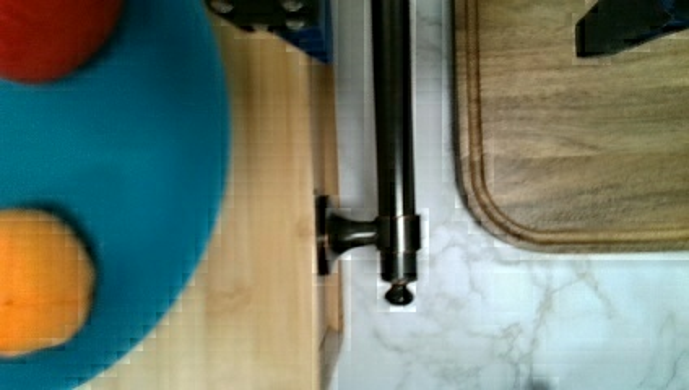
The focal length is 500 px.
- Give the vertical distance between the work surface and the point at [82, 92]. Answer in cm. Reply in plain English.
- Measured up from the work surface, the point at [82, 92] is at 13.5 centimetres.
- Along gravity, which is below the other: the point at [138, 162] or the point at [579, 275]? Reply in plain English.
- The one that's lower is the point at [579, 275].
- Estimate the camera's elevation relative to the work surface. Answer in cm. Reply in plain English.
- The lens's height over the work surface is 35.5 centimetres.
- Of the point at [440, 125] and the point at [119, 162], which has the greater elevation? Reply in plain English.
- Of the point at [440, 125] and the point at [119, 162], the point at [119, 162] is higher.
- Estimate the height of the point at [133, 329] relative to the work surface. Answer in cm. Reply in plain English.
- Measured up from the work surface, the point at [133, 329] is at 14.7 centimetres.
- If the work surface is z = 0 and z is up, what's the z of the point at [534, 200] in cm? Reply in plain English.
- The point at [534, 200] is 1.6 centimetres above the work surface.
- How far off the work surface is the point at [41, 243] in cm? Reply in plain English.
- Relative to the work surface, the height of the point at [41, 243] is 16.6 centimetres.
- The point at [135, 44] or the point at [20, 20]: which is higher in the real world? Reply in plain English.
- The one that's higher is the point at [20, 20].
